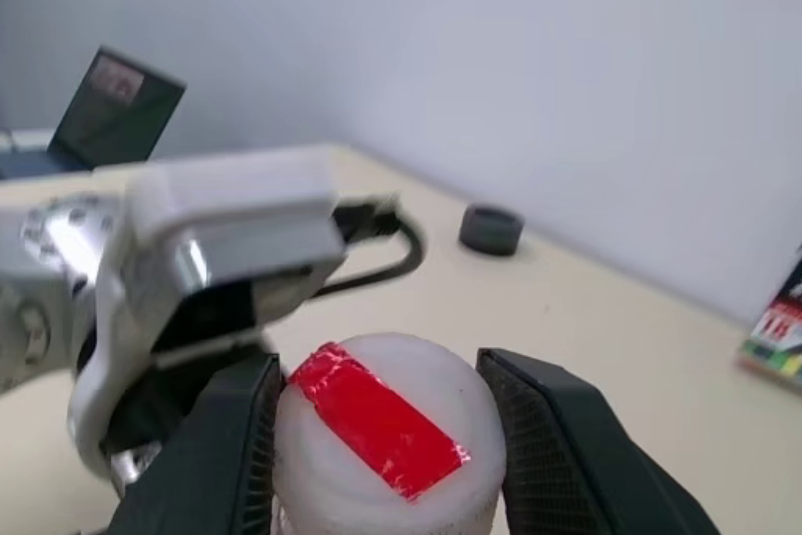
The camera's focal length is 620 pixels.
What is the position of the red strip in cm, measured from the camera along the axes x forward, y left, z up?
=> (8.5, -0.8, -1.5)
